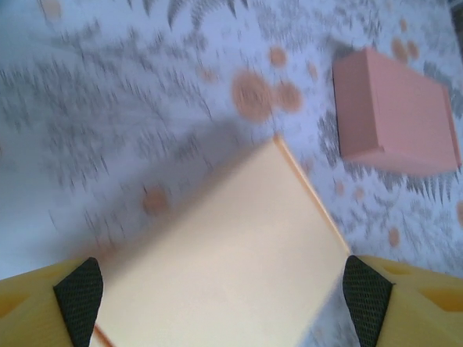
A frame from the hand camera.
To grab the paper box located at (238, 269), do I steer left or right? right
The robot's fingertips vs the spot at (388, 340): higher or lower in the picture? higher
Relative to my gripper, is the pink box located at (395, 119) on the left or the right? right
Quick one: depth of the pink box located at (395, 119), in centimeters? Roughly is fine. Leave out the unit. 28
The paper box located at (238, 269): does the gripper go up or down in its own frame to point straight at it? down
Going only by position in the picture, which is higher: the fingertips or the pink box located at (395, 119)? the pink box located at (395, 119)
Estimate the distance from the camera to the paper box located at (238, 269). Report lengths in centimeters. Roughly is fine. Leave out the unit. 16
